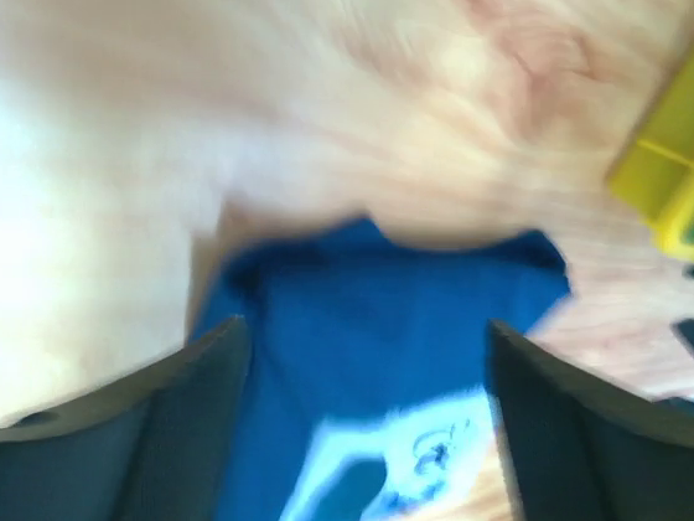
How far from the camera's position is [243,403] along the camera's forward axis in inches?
8.74

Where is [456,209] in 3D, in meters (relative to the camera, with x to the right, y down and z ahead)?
(0.059, -0.028, 0.259)

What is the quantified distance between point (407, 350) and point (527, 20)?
0.164 metres

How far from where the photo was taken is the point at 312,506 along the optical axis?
25.2cm

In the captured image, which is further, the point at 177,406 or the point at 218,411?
the point at 218,411

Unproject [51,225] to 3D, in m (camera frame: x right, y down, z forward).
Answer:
(-0.104, -0.012, 0.174)

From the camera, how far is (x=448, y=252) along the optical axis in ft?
0.883

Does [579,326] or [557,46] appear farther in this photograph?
[579,326]

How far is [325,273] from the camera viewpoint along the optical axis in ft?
0.707

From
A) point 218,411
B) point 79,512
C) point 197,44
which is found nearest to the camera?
point 79,512

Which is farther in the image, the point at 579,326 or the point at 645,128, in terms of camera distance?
the point at 579,326

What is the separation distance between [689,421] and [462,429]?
248 millimetres

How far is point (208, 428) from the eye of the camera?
111 millimetres

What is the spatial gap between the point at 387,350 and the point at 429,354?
0.030m

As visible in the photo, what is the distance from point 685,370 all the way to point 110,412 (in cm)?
75.3

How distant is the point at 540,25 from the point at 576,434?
7.88 inches

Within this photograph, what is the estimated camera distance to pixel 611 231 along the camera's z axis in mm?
343

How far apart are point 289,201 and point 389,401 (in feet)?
0.379

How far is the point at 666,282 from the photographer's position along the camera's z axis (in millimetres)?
438

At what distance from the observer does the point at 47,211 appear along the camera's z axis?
0.170 meters

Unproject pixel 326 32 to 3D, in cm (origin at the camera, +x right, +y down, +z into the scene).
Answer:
(-0.7, -8.3, 17.7)

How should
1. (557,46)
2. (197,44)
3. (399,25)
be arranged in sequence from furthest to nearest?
(557,46), (399,25), (197,44)

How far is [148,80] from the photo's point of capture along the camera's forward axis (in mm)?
161
